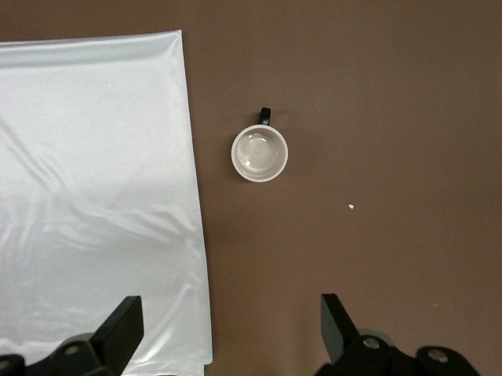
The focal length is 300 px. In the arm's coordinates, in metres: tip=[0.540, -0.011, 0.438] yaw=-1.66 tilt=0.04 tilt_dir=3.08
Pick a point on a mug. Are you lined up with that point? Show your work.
Mug: at (259, 148)
Going straight down, the gripper lands at: (245, 185)
Gap right in the picture ~ 0.028 m
Gap up in the picture ~ 0.071 m
Picture right, in the arm's axes = (cos(yaw), sin(yaw)) = (cos(-1.66), sin(-1.66)) = (-0.089, -0.996)
Picture up, in the arm's axes = (-sin(yaw), cos(yaw)) = (0.996, -0.089)
Move = gap right * picture right + gap up * picture up = 0.028 * (-0.089, -0.996) + 0.071 * (0.996, -0.089) = (0.068, -0.034) m
Target = tip + move = (0.540, -0.011) + (0.068, -0.034) = (0.608, -0.045) m
Length of the move = sqrt(0.068**2 + (-0.034)**2) = 0.076 m
Lined up (within 0.02 m)? 0.076 >= 0.02, so no
